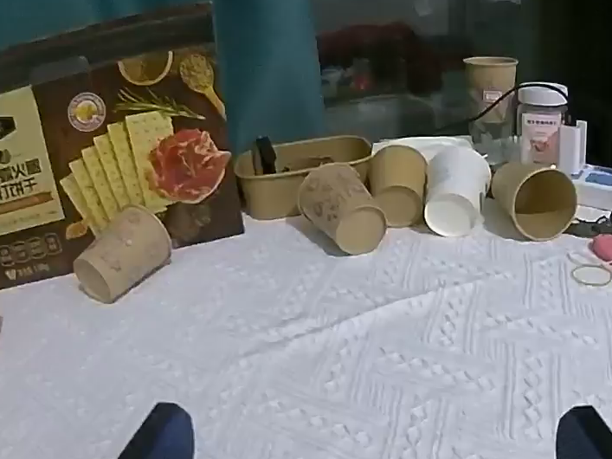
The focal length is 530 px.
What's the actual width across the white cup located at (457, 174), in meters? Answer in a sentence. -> The span of the white cup located at (457, 174) from edge to edge is 0.060 meters.
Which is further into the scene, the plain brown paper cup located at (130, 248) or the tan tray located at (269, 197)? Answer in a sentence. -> Between the plain brown paper cup located at (130, 248) and the tan tray located at (269, 197), the one lying at greater depth is the tan tray.
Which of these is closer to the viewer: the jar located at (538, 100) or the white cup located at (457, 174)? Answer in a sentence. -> When the jar located at (538, 100) and the white cup located at (457, 174) are compared by distance to the camera, the closer is the white cup.
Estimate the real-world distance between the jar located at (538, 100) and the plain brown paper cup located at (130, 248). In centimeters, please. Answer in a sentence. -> Taking depth into account, the jar located at (538, 100) and the plain brown paper cup located at (130, 248) are 51.4 centimeters apart.
